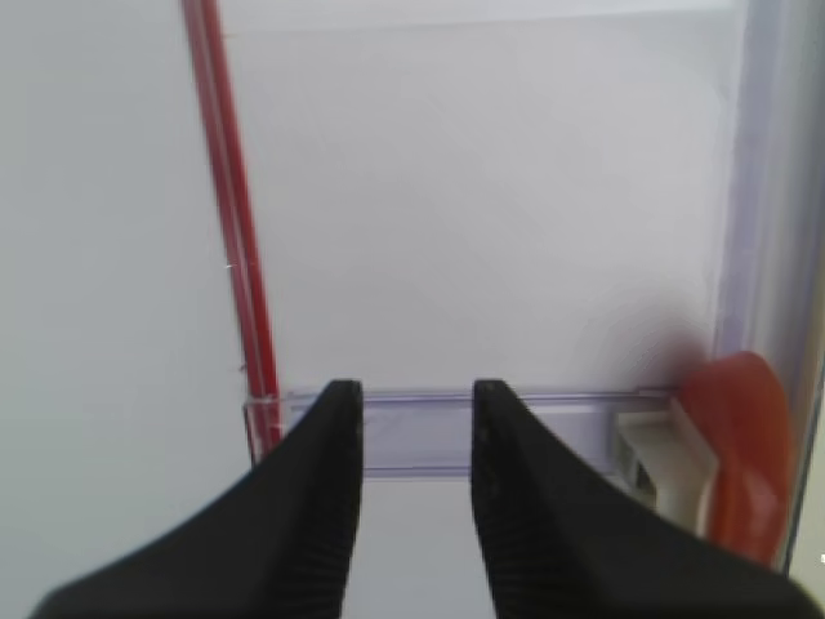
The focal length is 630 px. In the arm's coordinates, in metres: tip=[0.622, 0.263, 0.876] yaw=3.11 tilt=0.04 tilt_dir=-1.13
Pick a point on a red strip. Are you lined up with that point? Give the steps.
Red strip: at (262, 341)
Spot straight below the gripper: (418, 264)
Offset right in the image ≈ -0.057 m
Offset up in the image ≈ -0.029 m
Image right, in the arm's axes = (cos(yaw), sin(yaw)) = (cos(3.11), sin(3.11)) = (-1.000, 0.032)
Image up, in the arm's axes = (-sin(yaw), cos(yaw)) = (-0.032, -1.000)
Move = offset right × image right + offset up × image up = -0.057 × (-1.000, 0.032) + (-0.029) × (-0.032, -1.000) = (0.058, 0.027) m
Goal = tip + move = (0.622, 0.263) + (0.058, 0.027) = (0.680, 0.290) m
Distance to move = √(0.058² + 0.027²) = 0.064 m
Lined up (within 0.02 m)? 0.064 ≥ 0.02, so no
